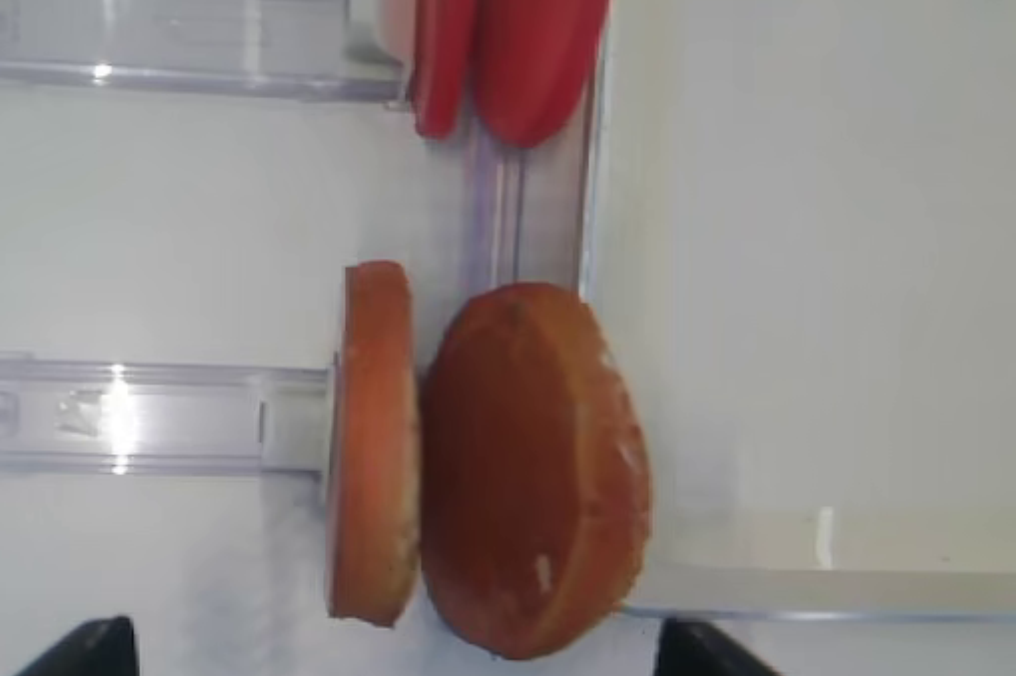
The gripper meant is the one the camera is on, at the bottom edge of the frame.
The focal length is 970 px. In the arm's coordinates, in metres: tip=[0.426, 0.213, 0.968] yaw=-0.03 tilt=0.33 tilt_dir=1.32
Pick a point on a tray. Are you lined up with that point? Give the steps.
Tray: at (803, 260)
Spot straight below the gripper: (361, 541)
Gap right in the picture: about 0.146 m
Gap up in the picture: about 0.073 m
Picture right, in the arm's axes = (cos(yaw), sin(yaw)) = (cos(-0.03), sin(-0.03)) = (1.000, -0.030)
Picture up, in the arm's axes = (-sin(yaw), cos(yaw)) = (0.030, 1.000)
Move = gap right * picture right + gap up * picture up = 0.146 * (1.000, -0.030) + 0.073 * (0.030, 1.000) = (0.148, 0.069) m
Target = tip + move = (0.426, 0.213) + (0.148, 0.069) = (0.574, 0.282) m
Length of the move = sqrt(0.148^2 + 0.069^2) = 0.163 m
Lined up (within 0.02 m)? 0.163 >= 0.02, so no
